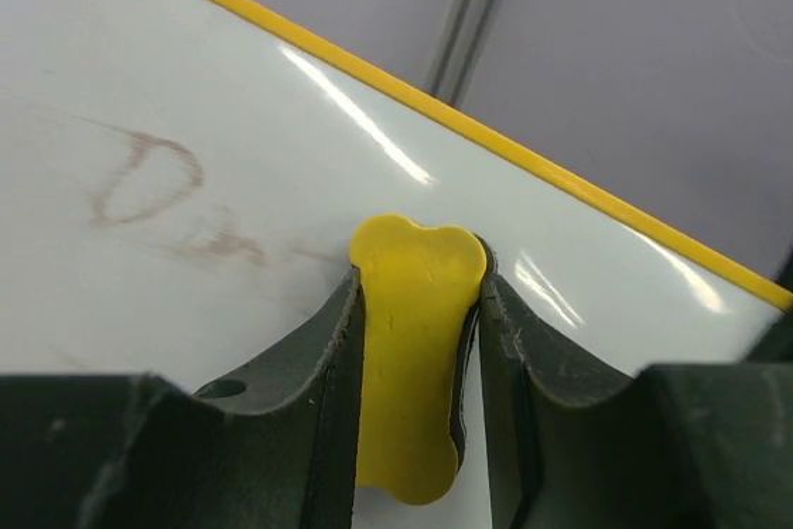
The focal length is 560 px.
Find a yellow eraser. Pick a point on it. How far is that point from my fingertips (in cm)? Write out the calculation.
Where the fingertips would meet: at (429, 287), depth: about 14.9 cm
Yellow eraser: at (420, 273), depth: about 13.7 cm
Forward = object depth - fingertip depth = 13.7 - 14.9 = -1.2 cm
Right of the fingertips: about -0.2 cm
Down from the fingertips: about -0.5 cm
Total distance = sqrt(forward^2 + right^2 + down^2) = sqrt((-1.2)^2 + (-0.2)^2 + (-0.5)^2) = 1.3 cm
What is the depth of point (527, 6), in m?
0.463
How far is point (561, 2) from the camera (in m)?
0.440
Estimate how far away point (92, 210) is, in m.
0.158
